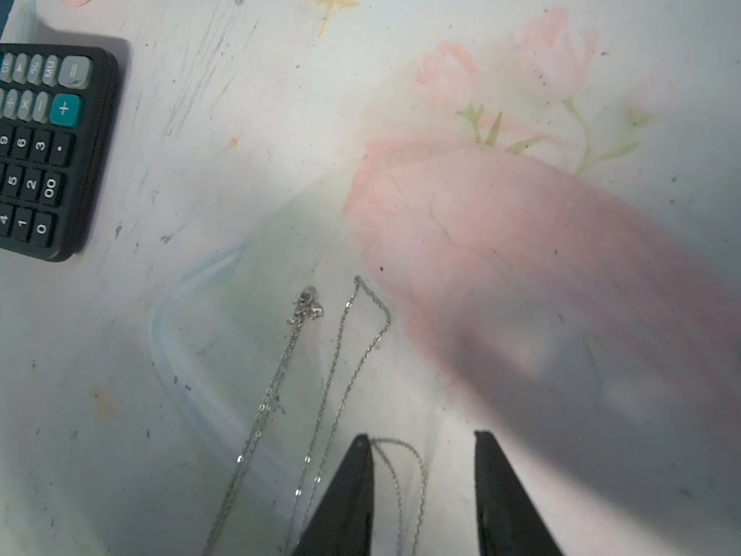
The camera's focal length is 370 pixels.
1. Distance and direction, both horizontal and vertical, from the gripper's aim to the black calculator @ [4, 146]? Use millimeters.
247 millimetres to the left, 33 millimetres up
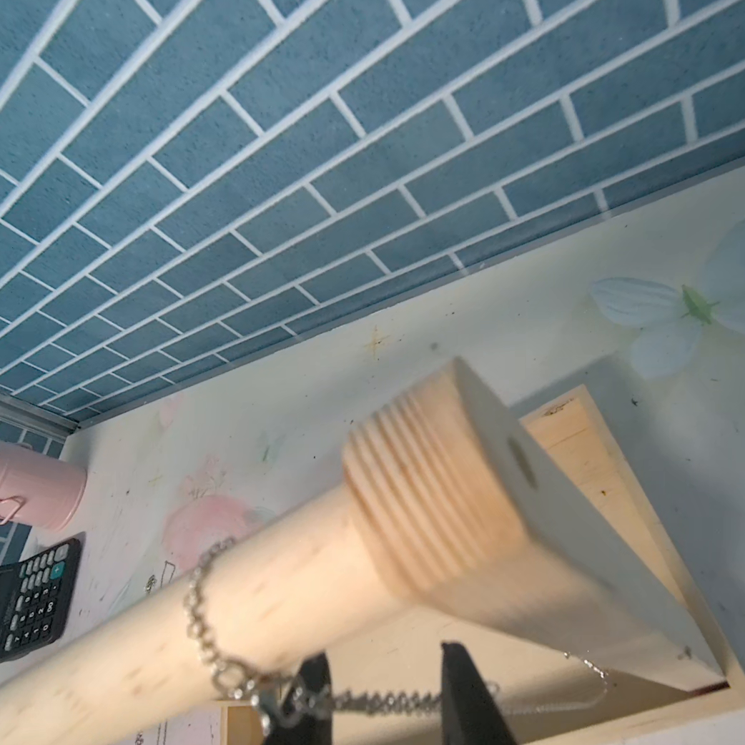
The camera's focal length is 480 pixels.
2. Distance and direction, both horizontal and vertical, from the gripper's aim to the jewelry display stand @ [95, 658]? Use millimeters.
44 millimetres to the left, 19 millimetres up
